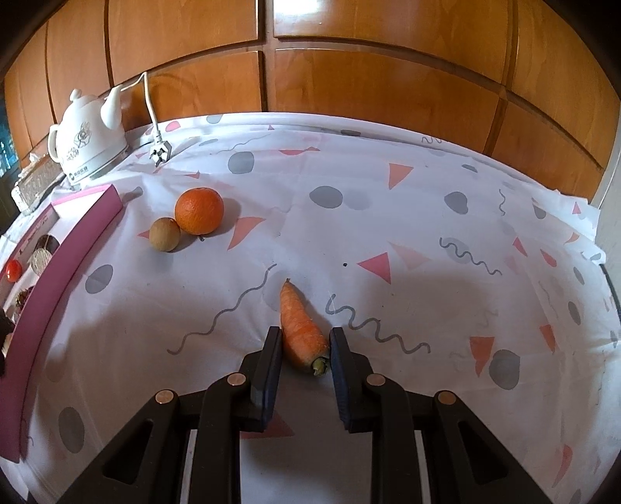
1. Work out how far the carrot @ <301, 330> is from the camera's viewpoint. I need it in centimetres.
11.5 centimetres
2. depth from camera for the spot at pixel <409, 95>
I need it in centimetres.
26.1 centimetres
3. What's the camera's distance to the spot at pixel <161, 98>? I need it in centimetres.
31.0 centimetres
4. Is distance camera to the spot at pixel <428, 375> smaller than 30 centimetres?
yes
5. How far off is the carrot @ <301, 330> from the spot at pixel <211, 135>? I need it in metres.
0.359 metres
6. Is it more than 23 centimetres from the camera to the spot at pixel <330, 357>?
no
